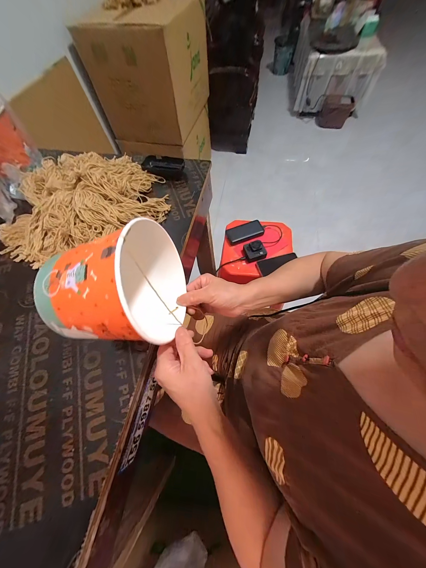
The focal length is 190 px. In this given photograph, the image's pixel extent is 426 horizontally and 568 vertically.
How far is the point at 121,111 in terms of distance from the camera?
1008 mm

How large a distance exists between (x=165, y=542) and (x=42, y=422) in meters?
0.707

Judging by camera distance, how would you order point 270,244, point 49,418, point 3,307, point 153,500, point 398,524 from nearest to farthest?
point 398,524
point 49,418
point 3,307
point 153,500
point 270,244

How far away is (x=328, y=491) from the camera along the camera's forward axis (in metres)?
0.161

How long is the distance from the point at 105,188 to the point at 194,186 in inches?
7.91

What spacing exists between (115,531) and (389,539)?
59.6 centimetres

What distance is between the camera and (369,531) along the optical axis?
0.434 ft

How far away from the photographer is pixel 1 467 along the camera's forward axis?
0.265m

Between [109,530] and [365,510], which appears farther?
[109,530]

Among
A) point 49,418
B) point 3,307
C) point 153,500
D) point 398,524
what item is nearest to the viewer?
point 398,524

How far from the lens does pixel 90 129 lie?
3.432 feet

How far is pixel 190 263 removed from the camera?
79.9 centimetres

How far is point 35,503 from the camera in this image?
0.811 feet

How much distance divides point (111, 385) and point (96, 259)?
0.680 ft

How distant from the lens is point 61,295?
0.724ft

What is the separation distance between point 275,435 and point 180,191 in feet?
1.650

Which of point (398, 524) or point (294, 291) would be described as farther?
point (294, 291)

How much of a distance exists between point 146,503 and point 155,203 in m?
0.769

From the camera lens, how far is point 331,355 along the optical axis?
0.222m

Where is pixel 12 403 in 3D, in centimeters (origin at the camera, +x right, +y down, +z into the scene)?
(-30.1, 17.9, 30.0)

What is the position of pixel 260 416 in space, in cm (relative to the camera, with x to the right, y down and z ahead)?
(6.5, 17.5, 25.8)

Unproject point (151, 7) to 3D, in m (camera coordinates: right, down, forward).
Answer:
(-0.245, -1.121, 0.775)

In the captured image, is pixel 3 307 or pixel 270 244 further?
pixel 270 244
